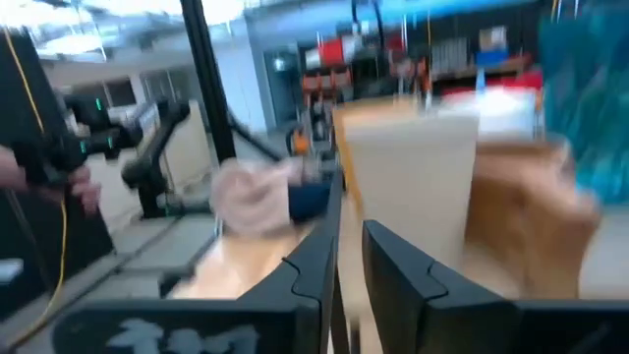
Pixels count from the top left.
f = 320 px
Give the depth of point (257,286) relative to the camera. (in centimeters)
6.3 cm
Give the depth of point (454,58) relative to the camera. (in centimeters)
408.9 cm
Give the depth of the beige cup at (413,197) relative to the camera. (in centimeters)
18.1 cm
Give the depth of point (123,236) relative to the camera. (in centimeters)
308.3 cm
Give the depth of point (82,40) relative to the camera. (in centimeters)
352.1 cm
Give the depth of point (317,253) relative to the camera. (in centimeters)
7.8 cm
